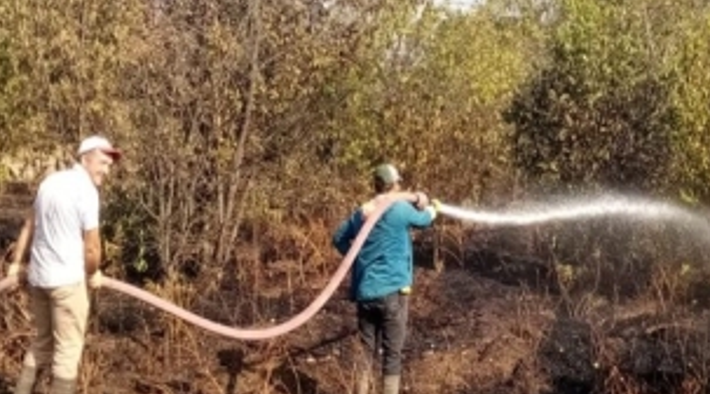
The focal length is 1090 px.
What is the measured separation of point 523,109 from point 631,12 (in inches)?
65.8

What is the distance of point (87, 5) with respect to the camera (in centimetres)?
909

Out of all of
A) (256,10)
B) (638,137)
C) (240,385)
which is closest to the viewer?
(240,385)

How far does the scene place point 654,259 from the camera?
11.4m

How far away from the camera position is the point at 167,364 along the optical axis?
8142mm

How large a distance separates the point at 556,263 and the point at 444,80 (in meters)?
3.05

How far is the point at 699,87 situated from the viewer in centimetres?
1054

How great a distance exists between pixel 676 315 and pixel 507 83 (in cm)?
579

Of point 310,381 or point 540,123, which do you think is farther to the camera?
point 540,123

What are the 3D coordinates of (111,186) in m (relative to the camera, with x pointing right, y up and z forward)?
(-2.14, 0.09, 10.13)

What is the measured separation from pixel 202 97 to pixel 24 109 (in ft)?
4.70

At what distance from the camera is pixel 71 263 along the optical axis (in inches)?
246

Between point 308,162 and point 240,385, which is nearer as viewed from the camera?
point 240,385

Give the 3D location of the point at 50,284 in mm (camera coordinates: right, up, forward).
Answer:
(-1638, -481, 6233)

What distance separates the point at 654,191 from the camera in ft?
38.7

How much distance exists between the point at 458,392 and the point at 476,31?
756 cm

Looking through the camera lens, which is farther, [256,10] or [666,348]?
[256,10]

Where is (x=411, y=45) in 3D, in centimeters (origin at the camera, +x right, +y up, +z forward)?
(68, 181, 1314)

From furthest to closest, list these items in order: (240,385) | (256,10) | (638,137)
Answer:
(638,137) → (256,10) → (240,385)

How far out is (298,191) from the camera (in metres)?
11.2

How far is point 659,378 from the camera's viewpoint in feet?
25.7

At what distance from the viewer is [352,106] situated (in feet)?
38.2

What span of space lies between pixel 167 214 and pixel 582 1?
6.73m
